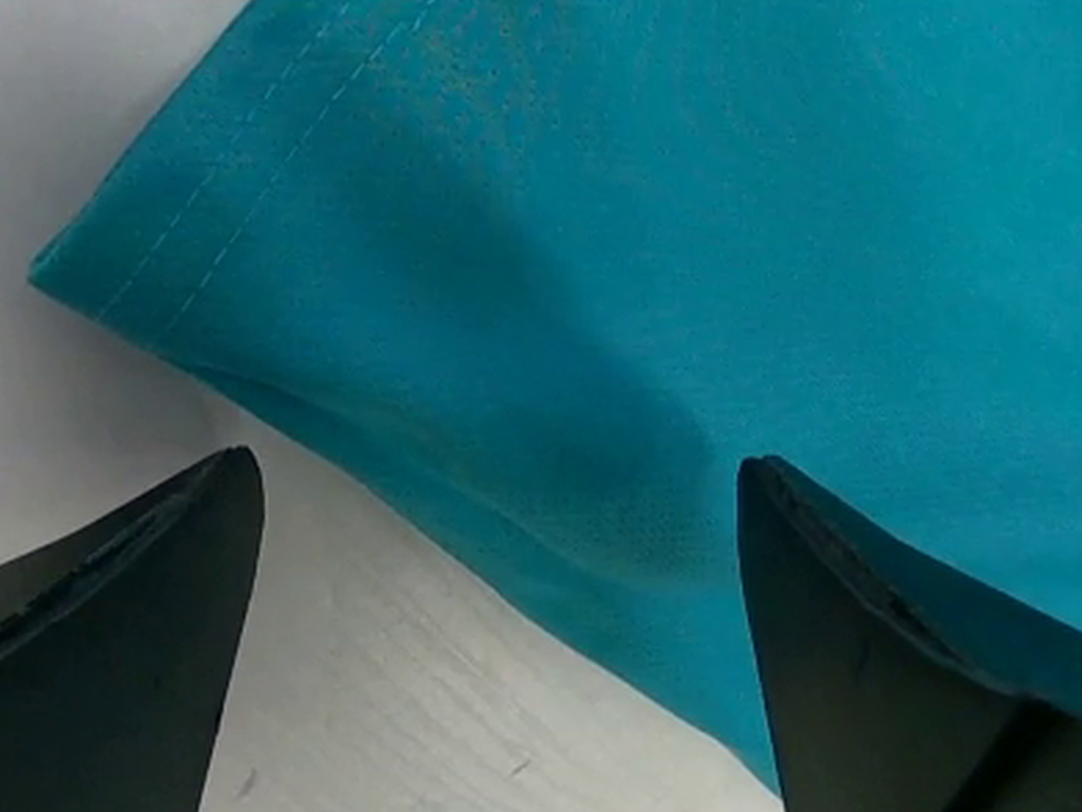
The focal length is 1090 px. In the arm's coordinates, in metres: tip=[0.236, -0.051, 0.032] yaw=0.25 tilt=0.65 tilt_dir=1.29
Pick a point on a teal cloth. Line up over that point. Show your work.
Teal cloth: at (870, 78)
Spot straight below the gripper: (479, 441)
Gap right in the image ~ 0.060 m
Gap up in the image ~ 0.050 m
Image right, in the arm's axes = (cos(yaw), sin(yaw)) = (cos(0.25), sin(0.25)) = (0.969, 0.247)
Image up, in the arm's axes = (-sin(yaw), cos(yaw)) = (-0.247, 0.969)
Move = gap right * image right + gap up * image up = 0.060 * (0.969, 0.247) + 0.050 * (-0.247, 0.969) = (0.046, 0.063) m
Target = tip + move = (0.236, -0.051) + (0.046, 0.063) = (0.282, 0.012) m
Length of the move = sqrt(0.046**2 + 0.063**2) = 0.078 m
Lined up before the move (within 0.02 m)? 0.078 >= 0.02, so no
